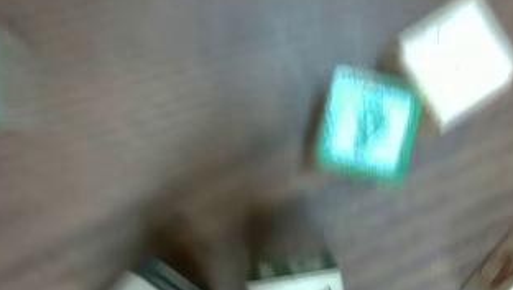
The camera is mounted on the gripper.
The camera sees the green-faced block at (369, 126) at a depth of 16.9cm.
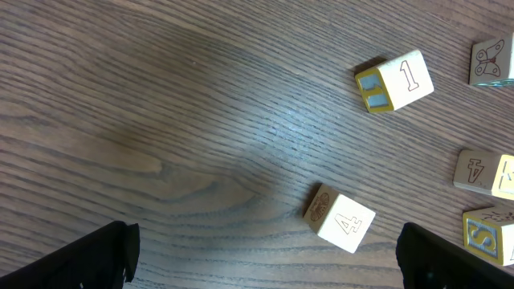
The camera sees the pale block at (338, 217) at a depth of 16.2cm.
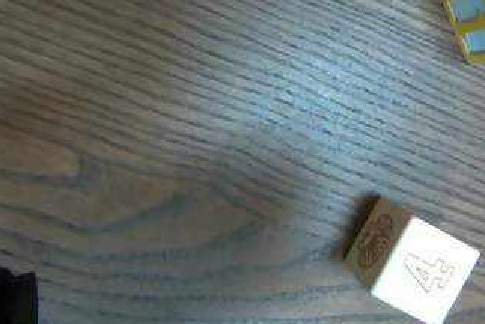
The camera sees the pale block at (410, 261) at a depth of 16.2cm.
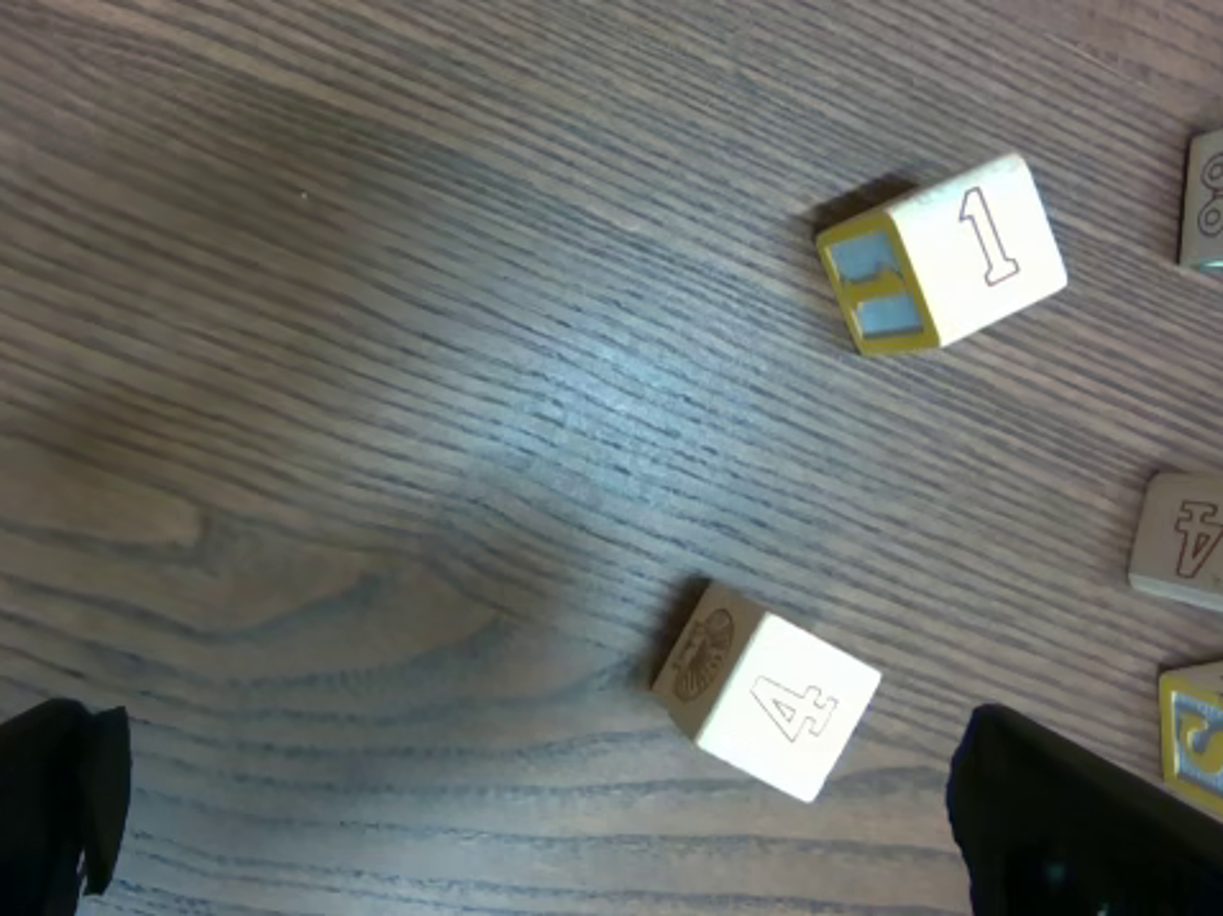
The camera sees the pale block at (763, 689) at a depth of 16.2cm.
